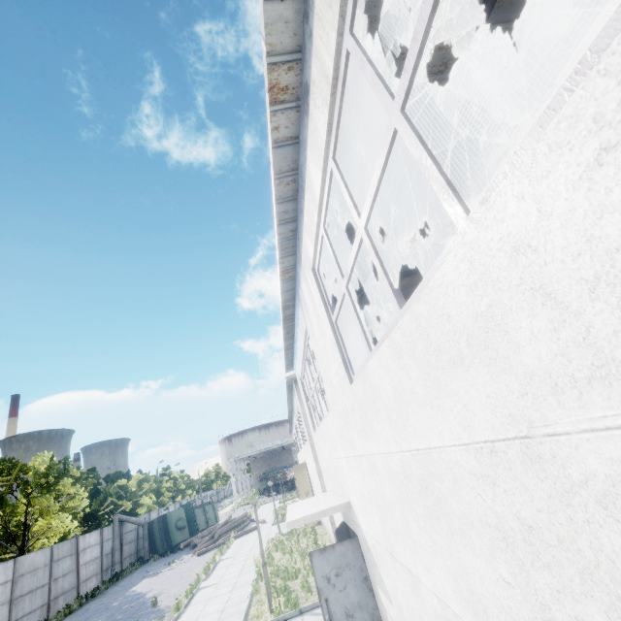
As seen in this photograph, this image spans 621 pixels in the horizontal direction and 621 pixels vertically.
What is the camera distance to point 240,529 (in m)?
28.0

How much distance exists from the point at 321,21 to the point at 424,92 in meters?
2.34

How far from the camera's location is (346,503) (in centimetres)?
704

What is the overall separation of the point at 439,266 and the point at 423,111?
3.93 meters

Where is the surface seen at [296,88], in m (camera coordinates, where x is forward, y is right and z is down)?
(3.67, -0.17, -2.62)

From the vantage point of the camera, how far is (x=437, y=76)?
423 cm

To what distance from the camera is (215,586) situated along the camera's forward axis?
14.9 metres

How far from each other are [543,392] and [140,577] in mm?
30855

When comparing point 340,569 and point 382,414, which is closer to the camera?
point 382,414

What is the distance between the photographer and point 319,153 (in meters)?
3.56

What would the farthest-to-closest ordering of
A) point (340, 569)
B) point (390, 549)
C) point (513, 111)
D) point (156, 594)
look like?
1. point (156, 594)
2. point (340, 569)
3. point (513, 111)
4. point (390, 549)

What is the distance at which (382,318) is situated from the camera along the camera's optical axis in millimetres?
13078

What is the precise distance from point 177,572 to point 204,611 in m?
10.4

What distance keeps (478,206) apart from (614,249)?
0.66m

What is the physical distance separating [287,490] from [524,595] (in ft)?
193

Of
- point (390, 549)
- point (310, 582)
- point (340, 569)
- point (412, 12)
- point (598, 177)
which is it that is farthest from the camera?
point (310, 582)

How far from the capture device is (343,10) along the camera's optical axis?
234 cm

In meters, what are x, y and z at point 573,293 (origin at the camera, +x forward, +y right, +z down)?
(1.10, 0.94, -0.06)

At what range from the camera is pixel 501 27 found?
398 centimetres

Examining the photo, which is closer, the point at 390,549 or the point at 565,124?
the point at 565,124

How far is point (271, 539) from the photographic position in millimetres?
20234

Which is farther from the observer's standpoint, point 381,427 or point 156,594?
point 156,594

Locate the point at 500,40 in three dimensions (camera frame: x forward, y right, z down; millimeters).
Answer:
(4125, 2520, -3590)
